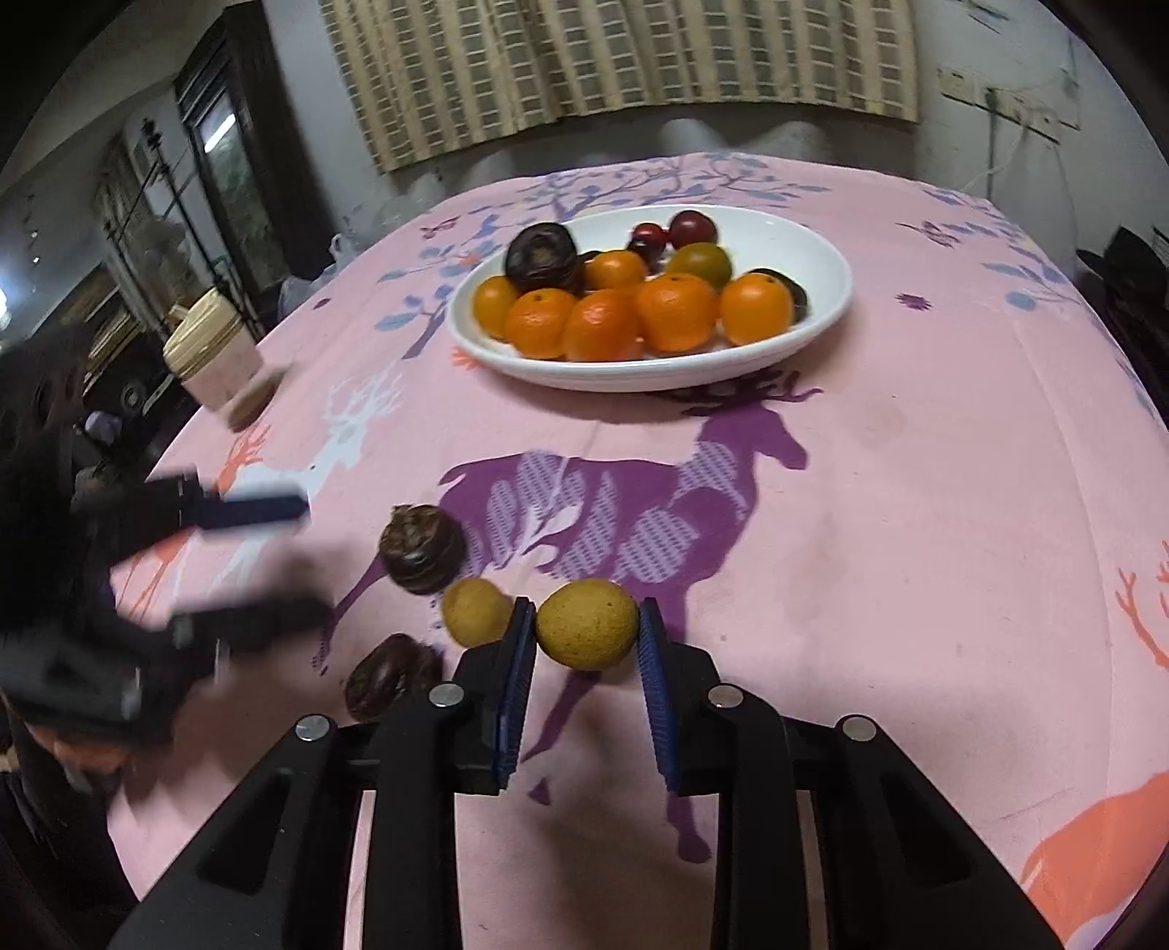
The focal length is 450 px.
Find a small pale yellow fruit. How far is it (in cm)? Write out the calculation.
Pixel: (586, 625)
Edges: (587, 579), (587, 670)
Size in pixels = 670 - 579 = 91 px
Actual size ~ 2.4 cm
Depth = focal length * actual size / size in pixels = 450 * 2.4 / 91 = 11.9 cm
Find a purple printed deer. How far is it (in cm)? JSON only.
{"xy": [655, 529], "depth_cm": 16.7}
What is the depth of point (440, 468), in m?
0.215
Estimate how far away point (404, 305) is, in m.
0.371
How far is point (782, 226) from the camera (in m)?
0.267
